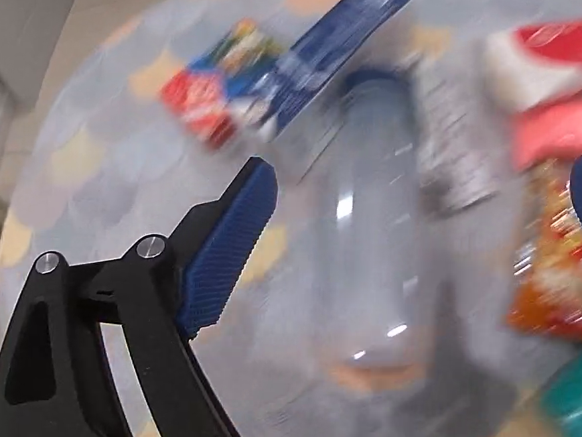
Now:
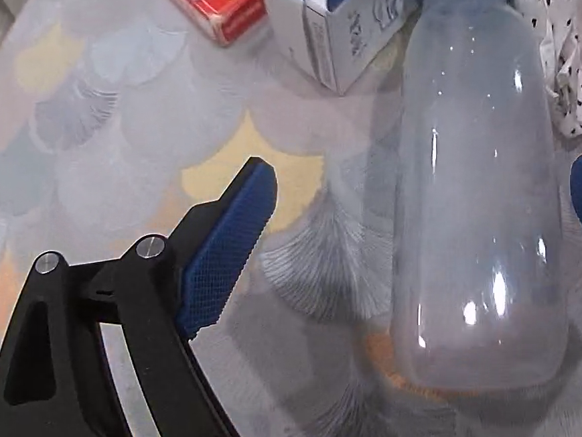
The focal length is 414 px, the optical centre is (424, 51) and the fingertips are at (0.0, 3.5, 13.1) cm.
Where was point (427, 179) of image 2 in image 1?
[344, 238]
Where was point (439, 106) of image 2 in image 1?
[353, 188]
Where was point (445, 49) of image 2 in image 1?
[357, 149]
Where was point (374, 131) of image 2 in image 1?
[318, 211]
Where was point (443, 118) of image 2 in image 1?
[356, 196]
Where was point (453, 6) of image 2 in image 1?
[363, 119]
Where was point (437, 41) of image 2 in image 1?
[353, 144]
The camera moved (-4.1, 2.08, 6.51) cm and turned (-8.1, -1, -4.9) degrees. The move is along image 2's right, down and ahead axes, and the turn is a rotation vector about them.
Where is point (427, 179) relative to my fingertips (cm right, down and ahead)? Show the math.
In image 1: (344, 238)
Lens distortion: too large to triangulate
Depth ≈ 10.2 cm
Right of the camera = (x - centre x) · depth / focal length = (427 - 424) · 10.2 / 414 = 0.1 cm
Down from the camera = (y - centre y) · depth / focal length = (179 - 51) · 10.2 / 414 = 3.2 cm
Offset = (right, down, depth) - fingertips = (0.1, 3.2, 10.2) - (0.0, 3.5, 13.1) = (0.1, -0.3, -2.9) cm
Between the fingers? maybe
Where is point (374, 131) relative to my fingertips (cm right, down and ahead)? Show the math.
In image 1: (318, 211)
Lens distortion: too large to triangulate
Depth ≈ 15.8 cm
Right of the camera = (x - centre x) · depth / focal length = (374 - 424) · 15.8 / 414 = -1.9 cm
Down from the camera = (y - centre y) · depth / focal length = (131 - 51) · 15.8 / 414 = 3.1 cm
Offset = (right, down, depth) - fingertips = (-1.9, 3.1, 15.8) - (0.0, 3.5, 13.1) = (-1.9, -0.4, 2.7) cm
Between the fingers? no
